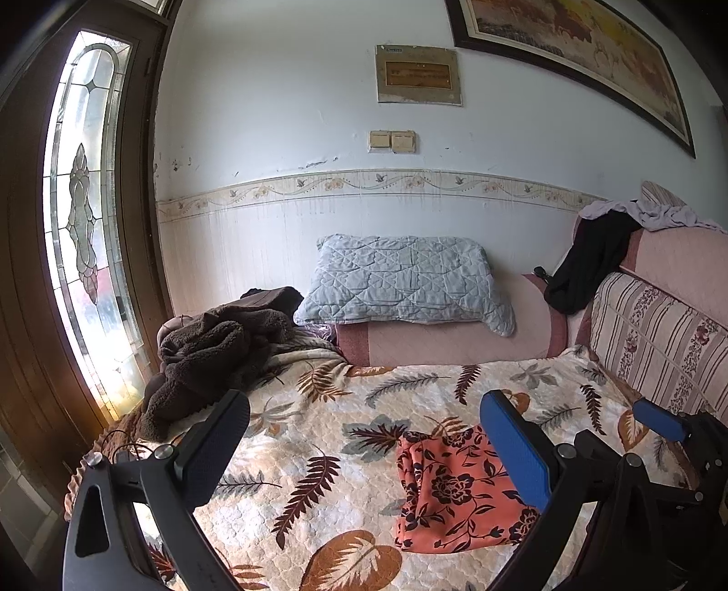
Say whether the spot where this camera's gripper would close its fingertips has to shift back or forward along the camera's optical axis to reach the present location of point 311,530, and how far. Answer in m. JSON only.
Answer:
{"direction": "forward", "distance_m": 0.203}

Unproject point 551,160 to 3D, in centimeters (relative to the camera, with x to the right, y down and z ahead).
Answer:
(77.8, -63.0, 83.1)

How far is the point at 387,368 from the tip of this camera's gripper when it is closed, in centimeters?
69.5

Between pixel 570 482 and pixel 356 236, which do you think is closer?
pixel 570 482

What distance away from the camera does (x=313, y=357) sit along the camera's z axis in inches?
31.90

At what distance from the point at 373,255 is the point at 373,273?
107 mm

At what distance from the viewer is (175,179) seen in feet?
3.14

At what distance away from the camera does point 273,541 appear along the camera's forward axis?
30.6 cm

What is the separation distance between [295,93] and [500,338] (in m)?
1.16

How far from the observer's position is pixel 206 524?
30.9cm

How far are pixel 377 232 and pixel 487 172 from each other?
500 mm

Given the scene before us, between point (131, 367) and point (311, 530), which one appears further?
point (131, 367)

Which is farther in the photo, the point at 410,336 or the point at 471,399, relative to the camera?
the point at 410,336

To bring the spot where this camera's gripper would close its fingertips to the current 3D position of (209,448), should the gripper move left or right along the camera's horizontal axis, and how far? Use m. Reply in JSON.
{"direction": "left", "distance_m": 0.052}

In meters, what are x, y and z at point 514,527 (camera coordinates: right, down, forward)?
(0.215, 0.305, 0.264)

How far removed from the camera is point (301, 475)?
1.452 ft

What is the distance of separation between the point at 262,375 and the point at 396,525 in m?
0.53

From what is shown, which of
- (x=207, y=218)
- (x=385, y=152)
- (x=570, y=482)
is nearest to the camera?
(x=570, y=482)

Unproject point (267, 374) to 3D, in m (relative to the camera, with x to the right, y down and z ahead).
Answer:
(-0.267, 0.173, 0.733)

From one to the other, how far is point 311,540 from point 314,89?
131.3 centimetres

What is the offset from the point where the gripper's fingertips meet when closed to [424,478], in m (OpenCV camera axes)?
(0.098, 0.229, 0.248)

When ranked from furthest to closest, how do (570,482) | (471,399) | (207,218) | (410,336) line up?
1. (207,218)
2. (410,336)
3. (471,399)
4. (570,482)

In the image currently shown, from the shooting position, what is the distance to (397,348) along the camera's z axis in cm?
82.7

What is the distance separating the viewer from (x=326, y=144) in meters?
0.90

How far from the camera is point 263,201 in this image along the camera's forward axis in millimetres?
993

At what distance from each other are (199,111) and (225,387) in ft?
3.79

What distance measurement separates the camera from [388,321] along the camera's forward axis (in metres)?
0.82
